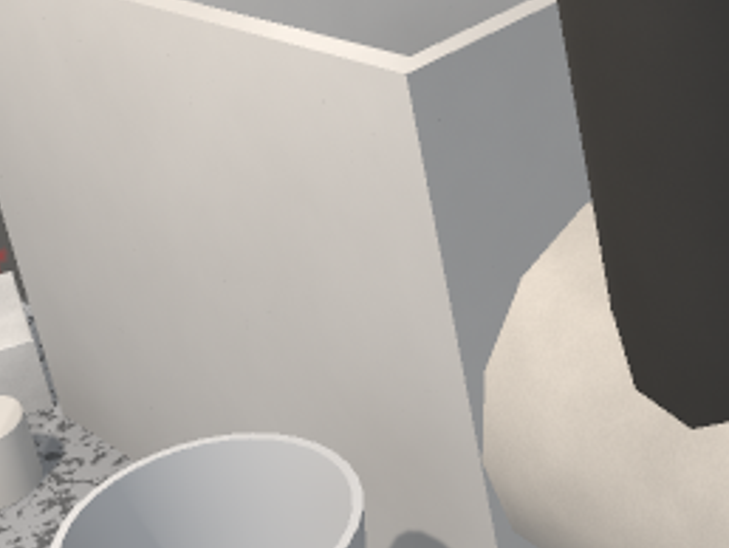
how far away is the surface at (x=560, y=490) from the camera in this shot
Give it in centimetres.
38.4
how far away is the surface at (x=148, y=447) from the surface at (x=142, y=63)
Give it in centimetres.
20.0
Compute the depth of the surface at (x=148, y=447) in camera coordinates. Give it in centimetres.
70.1
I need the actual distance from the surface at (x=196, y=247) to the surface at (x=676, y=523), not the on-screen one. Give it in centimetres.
26.9
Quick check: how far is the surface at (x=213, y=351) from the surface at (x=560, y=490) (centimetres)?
24.8
